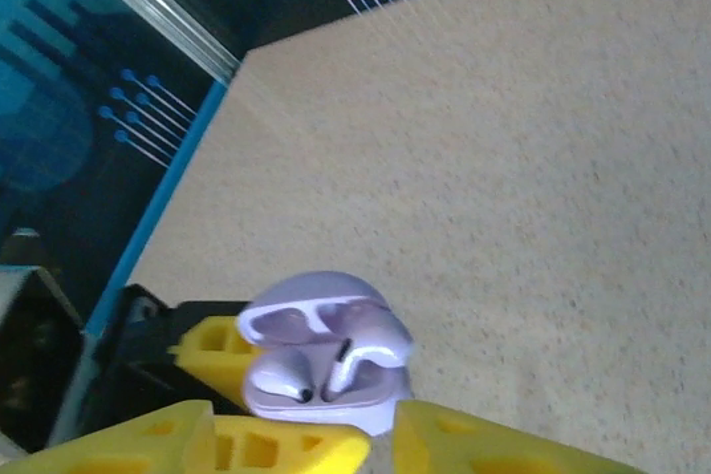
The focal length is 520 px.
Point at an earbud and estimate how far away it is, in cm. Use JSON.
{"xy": [280, 372], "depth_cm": 14.7}
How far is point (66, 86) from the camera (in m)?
0.78
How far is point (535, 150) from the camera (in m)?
0.40
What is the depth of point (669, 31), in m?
0.38
